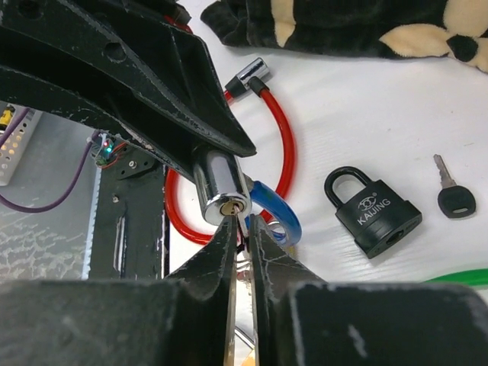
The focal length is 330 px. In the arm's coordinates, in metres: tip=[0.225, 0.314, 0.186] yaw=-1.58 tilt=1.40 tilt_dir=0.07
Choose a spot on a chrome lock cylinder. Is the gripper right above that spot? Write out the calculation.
Chrome lock cylinder: at (219, 191)
Going straight down, the gripper lands at: (323, 290)
Offset right in the picture: about -0.008 m
Offset up in the picture: about 0.012 m
Picture right, in the arm's axes = (cos(yaw), sin(yaw)) = (cos(-1.58), sin(-1.58)) = (-0.009, -1.000)
Picture up, in the arm's axes = (-sin(yaw), cos(yaw)) = (1.000, -0.009)
Move = offset right * picture right + offset up * picture up = -0.008 * (-0.009, -1.000) + 0.012 * (1.000, -0.009) = (0.012, 0.008) m
New position = tip + move = (0.225, 0.314) + (0.012, 0.008) = (0.237, 0.322) m
Distance to move = sqrt(0.012^2 + 0.008^2) = 0.014 m
Lined up (within 0.02 m)? 0.014 < 0.02, so yes
